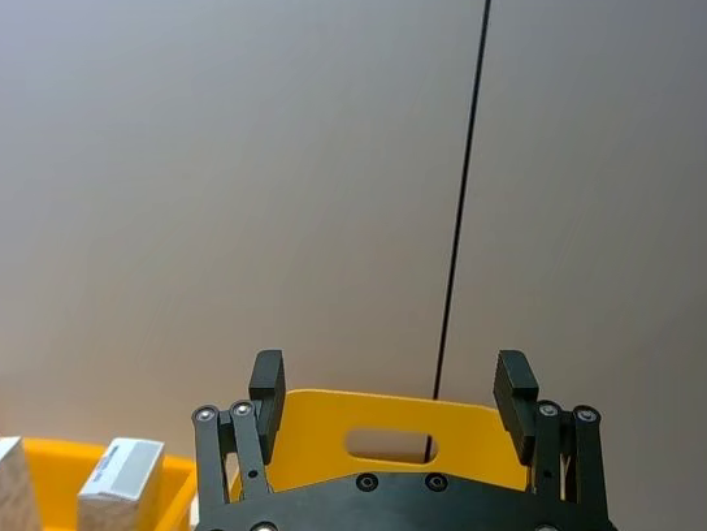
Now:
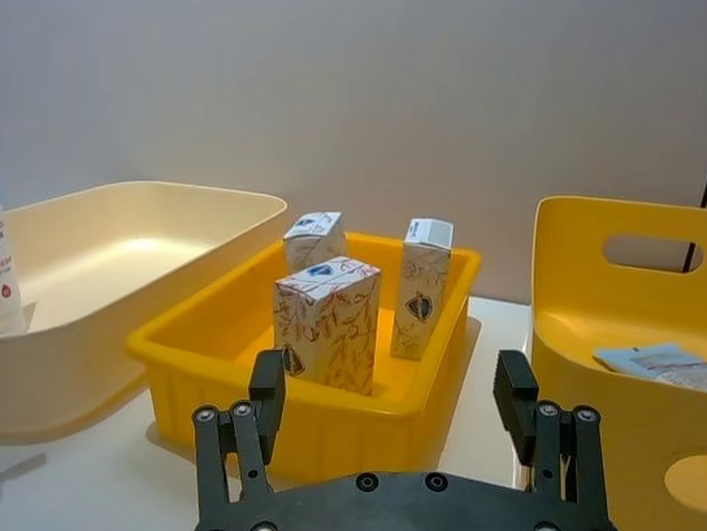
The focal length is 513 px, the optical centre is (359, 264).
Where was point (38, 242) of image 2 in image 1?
out of view
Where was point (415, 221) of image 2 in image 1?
[115, 445]
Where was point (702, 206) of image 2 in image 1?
[435, 398]
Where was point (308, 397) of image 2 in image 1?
out of view
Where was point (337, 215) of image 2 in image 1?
[10, 444]
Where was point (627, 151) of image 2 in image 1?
[361, 343]
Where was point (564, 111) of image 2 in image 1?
[298, 301]
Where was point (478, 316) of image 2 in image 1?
hidden
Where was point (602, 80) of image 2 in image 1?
[332, 273]
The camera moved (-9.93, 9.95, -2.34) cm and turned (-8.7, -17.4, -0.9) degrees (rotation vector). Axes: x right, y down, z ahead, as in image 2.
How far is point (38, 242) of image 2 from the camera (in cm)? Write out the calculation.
Match in image 1: out of view, so can't triangulate
Estimated depth ≈ 53.6 cm
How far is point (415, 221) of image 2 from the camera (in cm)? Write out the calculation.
Match in image 1: (115, 445)
Lens distortion: small
Corrected for the turn = (115, 445) rotated by (8.7, 17.4, 0.9) degrees = (290, 347)
Shift in y = 347 - 221 = 126 px
Pixels from centre = 347 - 264 = 83 px
Depth = (focal length · move down - pixels from centre · move ahead) / shift = (513 · 9.95 - 83 · (-2.34)) / 126 = (5104.35 - (-194.22)) / 126 = 5298.57 / 126 = 42.1 cm
